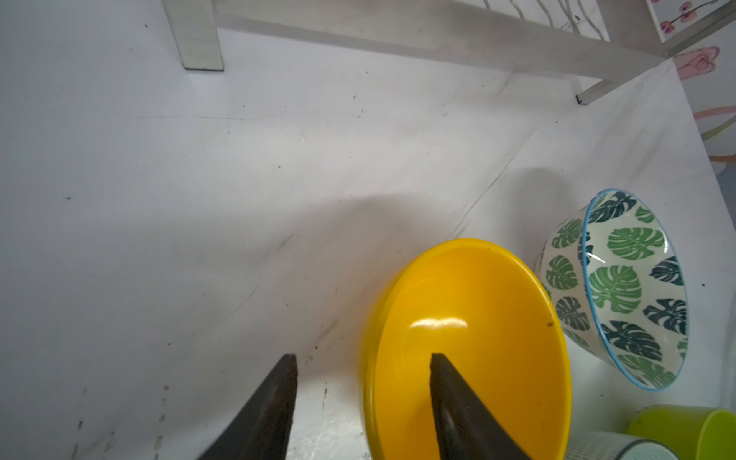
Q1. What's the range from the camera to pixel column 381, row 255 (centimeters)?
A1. about 16.4 cm

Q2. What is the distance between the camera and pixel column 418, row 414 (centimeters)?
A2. about 14.5 cm

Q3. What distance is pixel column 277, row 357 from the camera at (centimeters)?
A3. about 13.4 cm

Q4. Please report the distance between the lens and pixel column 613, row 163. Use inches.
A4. about 11.5 in

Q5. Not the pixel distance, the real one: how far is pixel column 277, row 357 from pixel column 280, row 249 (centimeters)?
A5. about 5.3 cm

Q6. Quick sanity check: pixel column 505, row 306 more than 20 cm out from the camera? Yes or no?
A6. no

